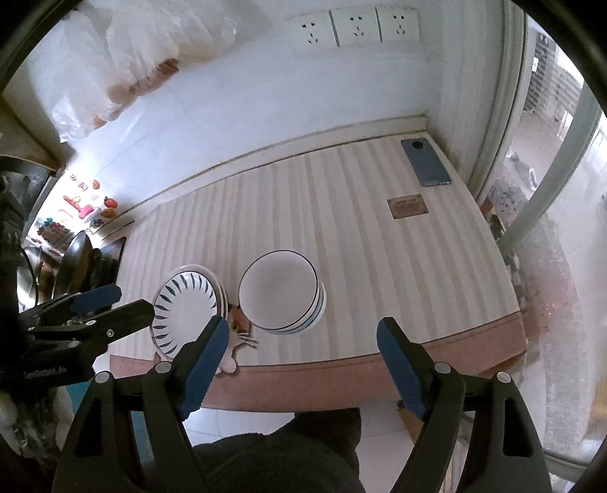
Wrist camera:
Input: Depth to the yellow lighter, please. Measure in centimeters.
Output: no yellow lighter in view
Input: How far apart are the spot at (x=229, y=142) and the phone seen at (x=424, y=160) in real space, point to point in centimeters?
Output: 47.1 cm
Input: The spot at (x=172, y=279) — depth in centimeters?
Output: 44.8 cm
